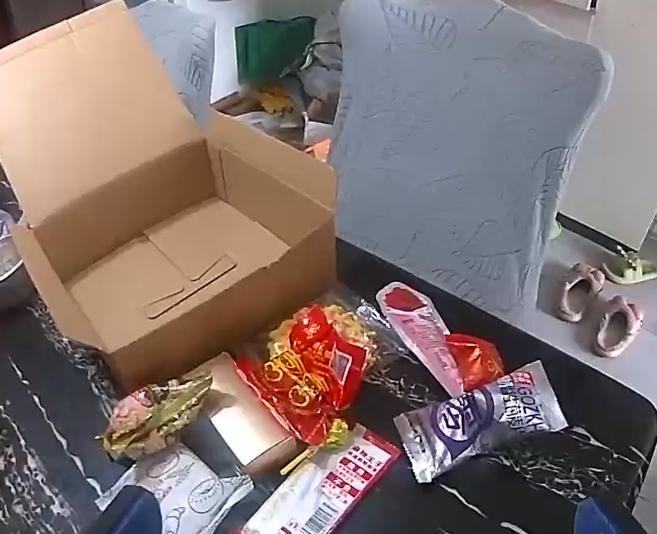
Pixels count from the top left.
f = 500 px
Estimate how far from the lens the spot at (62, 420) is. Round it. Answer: About 40 cm from the camera.
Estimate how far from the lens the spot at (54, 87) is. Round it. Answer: About 51 cm from the camera.
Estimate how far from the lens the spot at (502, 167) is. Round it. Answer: About 72 cm from the camera.
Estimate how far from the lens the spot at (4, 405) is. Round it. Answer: About 41 cm from the camera.
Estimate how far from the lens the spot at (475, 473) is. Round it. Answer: About 35 cm from the camera.
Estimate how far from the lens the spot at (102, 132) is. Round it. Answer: About 53 cm from the camera.
